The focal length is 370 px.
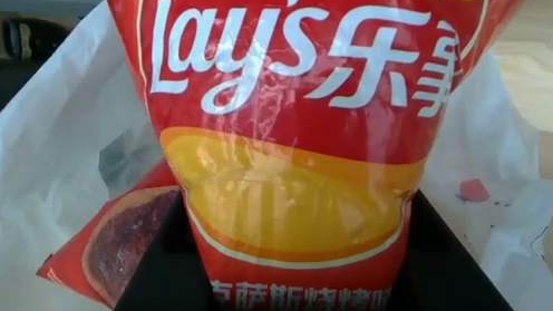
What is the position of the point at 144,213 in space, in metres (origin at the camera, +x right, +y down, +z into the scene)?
(-0.038, 0.017, 0.104)

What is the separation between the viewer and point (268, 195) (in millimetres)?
64

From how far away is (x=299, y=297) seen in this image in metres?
0.07

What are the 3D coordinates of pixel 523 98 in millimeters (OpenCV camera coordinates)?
(277, -64, 418)

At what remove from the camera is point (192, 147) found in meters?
0.07

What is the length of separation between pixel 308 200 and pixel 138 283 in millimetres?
38

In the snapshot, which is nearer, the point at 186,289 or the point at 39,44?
the point at 186,289

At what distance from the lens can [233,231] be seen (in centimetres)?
6.7

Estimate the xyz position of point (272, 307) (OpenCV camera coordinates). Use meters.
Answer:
(-0.001, 0.030, 0.071)

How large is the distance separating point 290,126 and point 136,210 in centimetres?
6.5

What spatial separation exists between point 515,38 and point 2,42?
2.317 feet

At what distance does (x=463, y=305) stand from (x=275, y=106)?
0.05 m

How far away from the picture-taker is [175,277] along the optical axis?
73 mm

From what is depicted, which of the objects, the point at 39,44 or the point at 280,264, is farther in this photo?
the point at 39,44

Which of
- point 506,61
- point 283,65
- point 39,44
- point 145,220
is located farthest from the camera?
point 39,44

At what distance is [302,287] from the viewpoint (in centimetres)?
6.9

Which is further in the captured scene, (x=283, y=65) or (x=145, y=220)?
(x=145, y=220)

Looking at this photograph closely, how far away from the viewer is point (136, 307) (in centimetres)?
6.7

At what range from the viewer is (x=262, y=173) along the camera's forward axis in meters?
0.06

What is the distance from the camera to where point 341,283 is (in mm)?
70

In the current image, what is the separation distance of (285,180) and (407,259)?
0.03 meters

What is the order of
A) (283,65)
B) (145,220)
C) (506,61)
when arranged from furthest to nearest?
(506,61)
(145,220)
(283,65)
